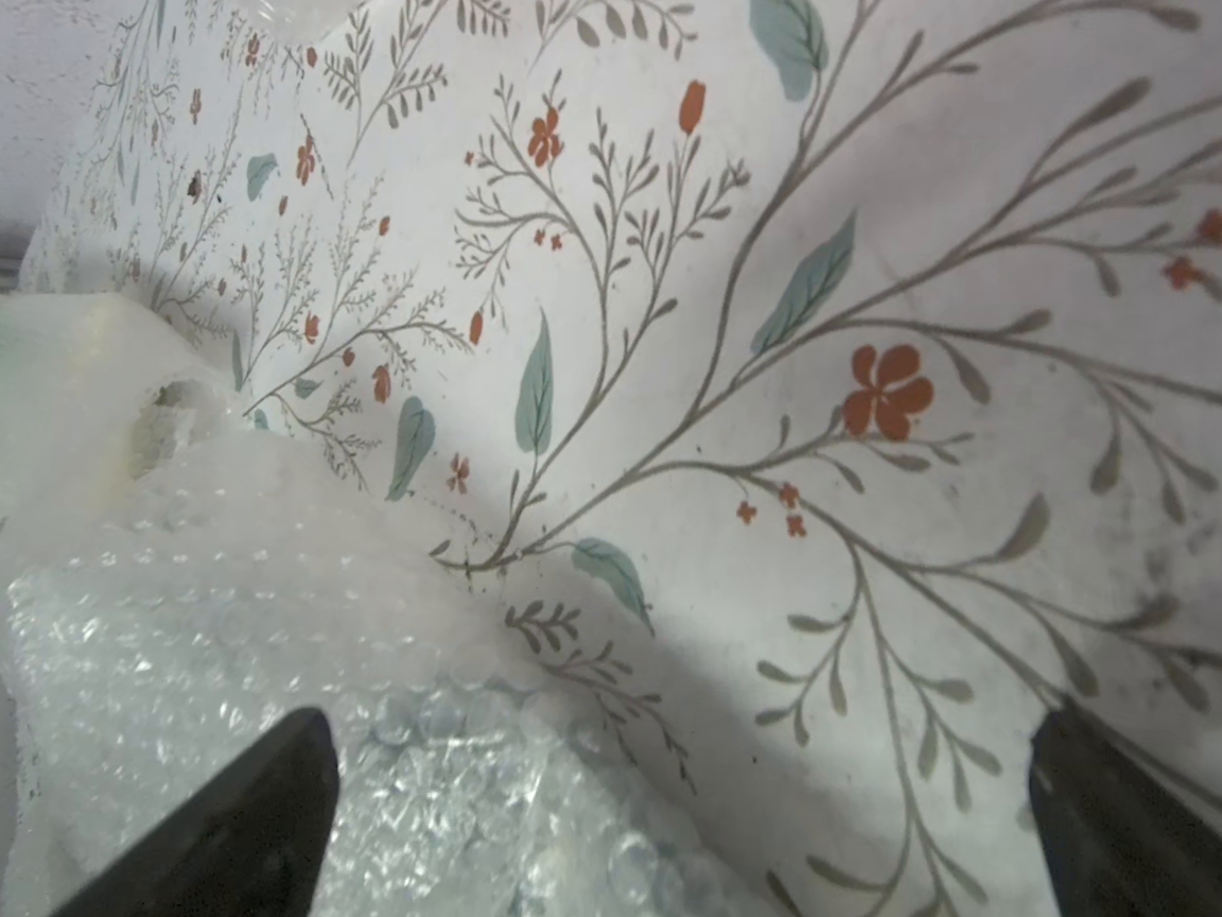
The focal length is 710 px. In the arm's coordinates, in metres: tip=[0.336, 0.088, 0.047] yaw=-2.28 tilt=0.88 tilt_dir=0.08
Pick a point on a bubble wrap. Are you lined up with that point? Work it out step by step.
Bubble wrap: pixel (513, 875)
Going straight down, the gripper lands at: (827, 686)
Error right in the picture: about -0.057 m
Error up in the picture: about -0.040 m
Picture right, in the arm's axes = (cos(yaw), sin(yaw)) = (cos(-2.28), sin(-2.28)) = (-0.651, -0.759)
Picture up, in the arm's axes = (-sin(yaw), cos(yaw)) = (0.759, -0.651)
Move = error right * picture right + error up * picture up = -0.057 * (-0.651, -0.759) + (-0.040) * (0.759, -0.651) = (0.007, 0.069) m
Goal = tip + move = (0.336, 0.088) + (0.007, 0.069) = (0.343, 0.157) m
Distance to move = sqrt(0.007^2 + 0.069^2) = 0.069 m
Lined up (within 0.02 m)? 0.069 >= 0.02, so no
